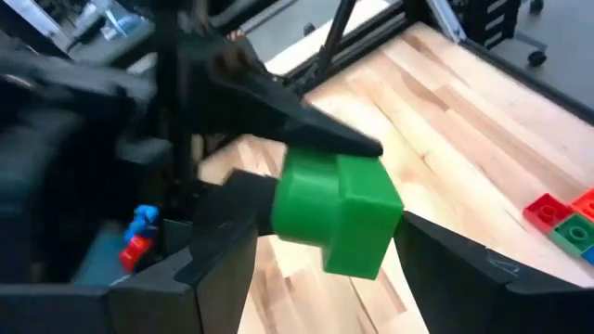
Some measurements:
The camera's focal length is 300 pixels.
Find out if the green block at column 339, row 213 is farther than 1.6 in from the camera yes
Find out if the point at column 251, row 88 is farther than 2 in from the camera yes
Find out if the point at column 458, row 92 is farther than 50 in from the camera no
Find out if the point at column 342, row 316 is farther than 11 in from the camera yes
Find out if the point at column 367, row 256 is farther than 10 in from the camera no
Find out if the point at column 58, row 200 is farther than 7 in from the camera no
